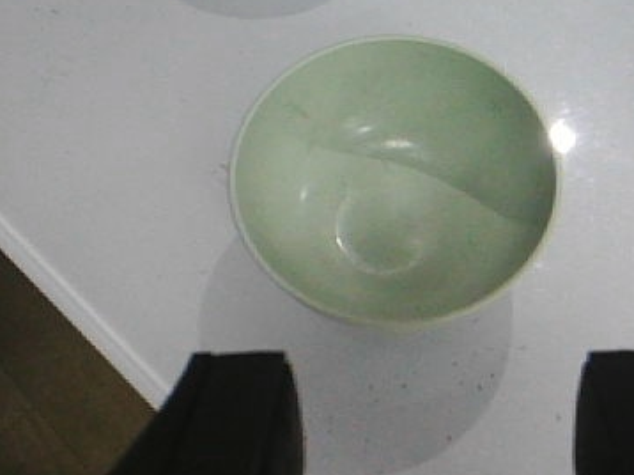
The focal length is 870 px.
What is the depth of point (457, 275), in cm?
37.1
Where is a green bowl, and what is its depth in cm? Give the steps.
Position in the image: (394, 176)
Edge pixels: (287, 288), (500, 75)
Size in pixels = √((500 − 287)² + (288 − 75)²) = 301 px
Real size ≈ 12.5 cm
Depth = focal length × real size ÷ size in pixels = 870 × 12.5 ÷ 301 = 36.1 cm
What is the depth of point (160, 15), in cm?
45.1
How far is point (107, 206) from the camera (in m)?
0.402
